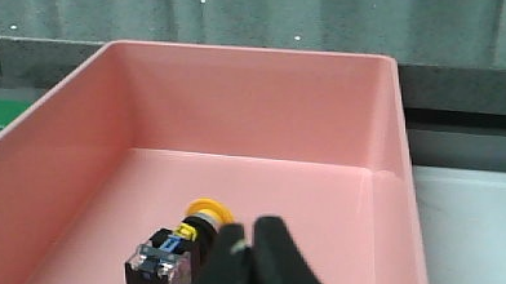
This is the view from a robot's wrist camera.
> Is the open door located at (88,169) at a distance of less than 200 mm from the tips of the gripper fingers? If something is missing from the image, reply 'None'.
None
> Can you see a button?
Yes.
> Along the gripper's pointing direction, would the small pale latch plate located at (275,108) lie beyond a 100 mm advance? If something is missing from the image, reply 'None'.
None
